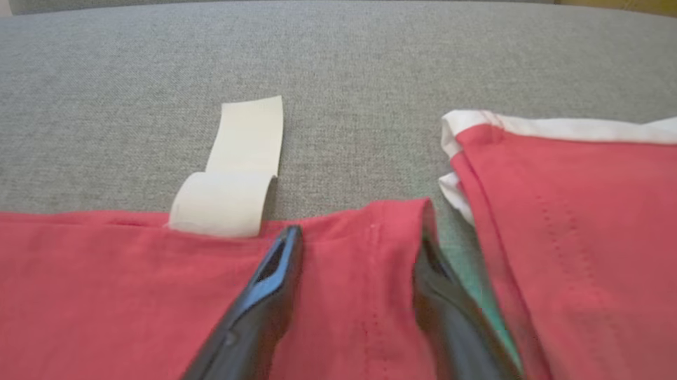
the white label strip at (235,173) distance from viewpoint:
11 cm.
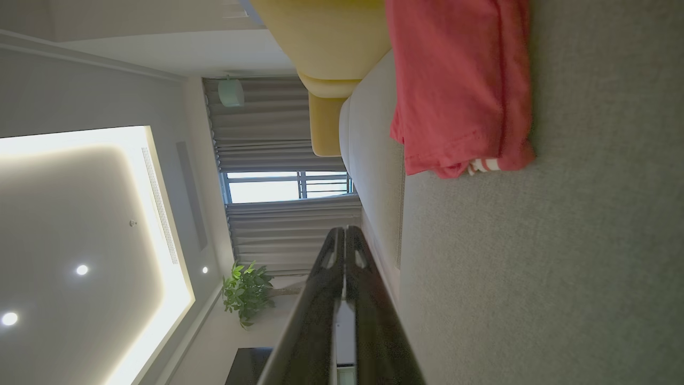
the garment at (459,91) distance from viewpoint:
16 cm.
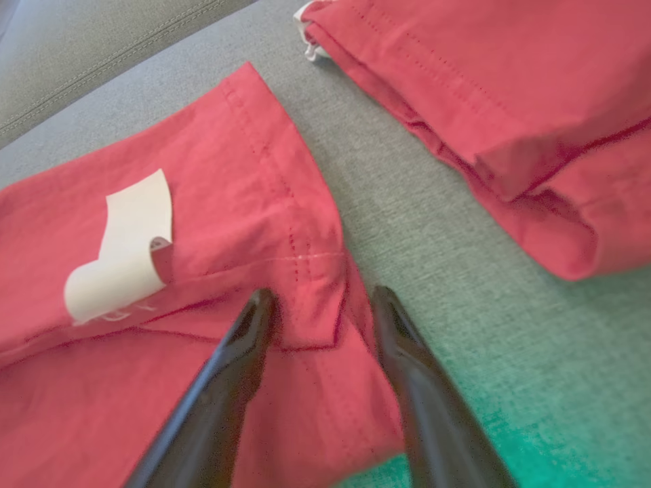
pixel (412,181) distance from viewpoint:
11 cm.
